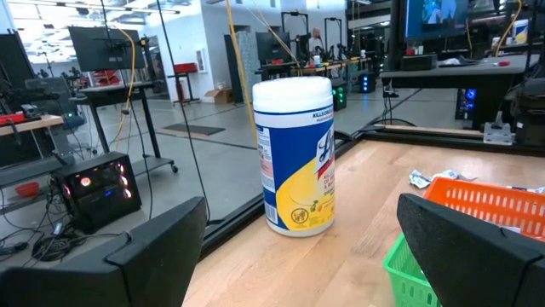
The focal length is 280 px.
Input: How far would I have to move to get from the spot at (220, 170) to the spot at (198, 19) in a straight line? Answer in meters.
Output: 3.60 meters
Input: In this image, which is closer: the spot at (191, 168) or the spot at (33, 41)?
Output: the spot at (191, 168)
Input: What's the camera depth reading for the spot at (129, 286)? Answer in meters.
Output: 0.06 meters
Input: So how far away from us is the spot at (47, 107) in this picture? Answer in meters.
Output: 1.63 meters
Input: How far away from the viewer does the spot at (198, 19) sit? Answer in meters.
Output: 4.87 meters
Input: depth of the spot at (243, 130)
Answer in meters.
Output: 3.64 meters
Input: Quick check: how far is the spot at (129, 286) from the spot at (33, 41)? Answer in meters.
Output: 5.02 meters
